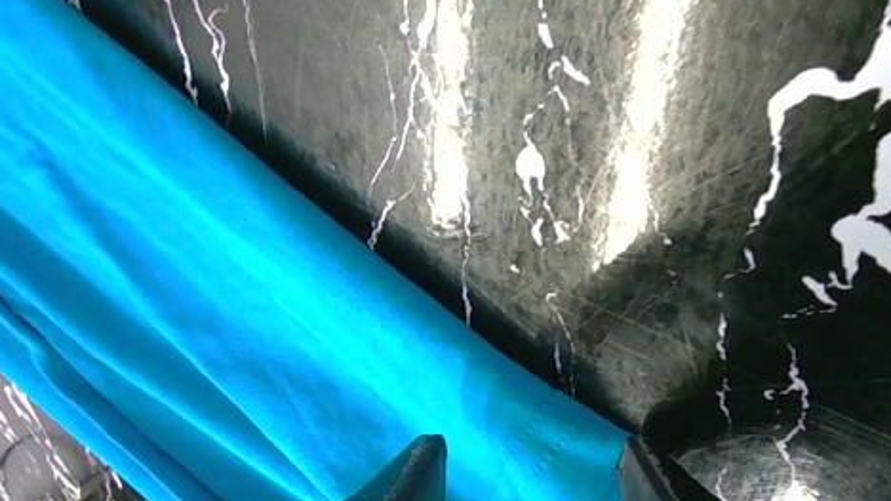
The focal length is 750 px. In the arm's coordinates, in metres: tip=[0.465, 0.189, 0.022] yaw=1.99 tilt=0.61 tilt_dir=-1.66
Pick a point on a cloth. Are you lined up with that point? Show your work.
Cloth: pixel (231, 351)
Where the gripper would land, going straight down: (552, 425)
Gap right in the image ~ -0.096 m
Gap up in the image ~ -0.011 m (measured parallel to the ground, though from here the point appears above the landing spot)
Image right, in the arm's axes = (cos(yaw), sin(yaw)) = (cos(1.99), sin(1.99)) = (-0.407, 0.913)
Image up, in the arm's axes = (-sin(yaw), cos(yaw)) = (-0.913, -0.407)
Move = gap right * image right + gap up * image up = -0.096 * (-0.407, 0.913) + (-0.011) * (-0.913, -0.407) = (0.049, -0.083) m
New position = tip + move = (0.465, 0.189) + (0.049, -0.083) = (0.514, 0.106) m
Distance to move = sqrt(0.049**2 + (-0.083)**2) = 0.096 m
Lined up (within 0.02 m)? 0.096 >= 0.02, so no
